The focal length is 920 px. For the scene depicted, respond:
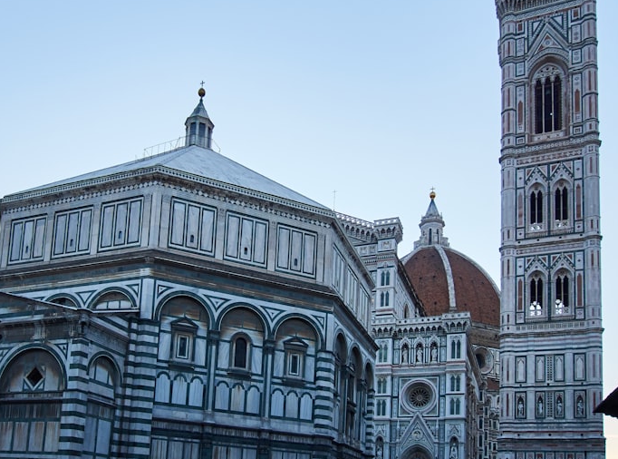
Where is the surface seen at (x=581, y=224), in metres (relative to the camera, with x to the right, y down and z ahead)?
(22.93, -0.41, 78.13)

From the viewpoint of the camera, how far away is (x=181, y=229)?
130 feet

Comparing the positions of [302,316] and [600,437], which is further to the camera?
[600,437]

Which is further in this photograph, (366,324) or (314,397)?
(366,324)

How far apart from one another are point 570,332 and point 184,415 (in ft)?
151

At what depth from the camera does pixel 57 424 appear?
33029 mm

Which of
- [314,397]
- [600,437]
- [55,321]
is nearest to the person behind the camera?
[55,321]

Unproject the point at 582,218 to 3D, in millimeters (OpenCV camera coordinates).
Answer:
(23007, -945, 78145)

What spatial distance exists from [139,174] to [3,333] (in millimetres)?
9173

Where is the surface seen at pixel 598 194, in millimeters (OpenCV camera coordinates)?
(24341, -2926, 78097)

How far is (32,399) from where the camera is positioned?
33626 mm

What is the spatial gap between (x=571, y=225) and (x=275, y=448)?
154 ft

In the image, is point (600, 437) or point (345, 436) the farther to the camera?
point (600, 437)

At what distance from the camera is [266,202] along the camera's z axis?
138 feet

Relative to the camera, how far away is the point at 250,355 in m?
39.8

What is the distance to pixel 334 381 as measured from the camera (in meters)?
42.6

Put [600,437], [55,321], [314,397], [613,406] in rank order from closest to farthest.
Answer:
[55,321], [314,397], [613,406], [600,437]

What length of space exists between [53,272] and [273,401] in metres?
11.4

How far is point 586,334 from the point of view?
245 feet

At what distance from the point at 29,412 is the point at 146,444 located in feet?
16.2

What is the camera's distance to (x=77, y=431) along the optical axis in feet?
108

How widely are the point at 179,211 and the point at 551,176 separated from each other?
4895 cm

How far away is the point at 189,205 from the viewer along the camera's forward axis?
40233mm
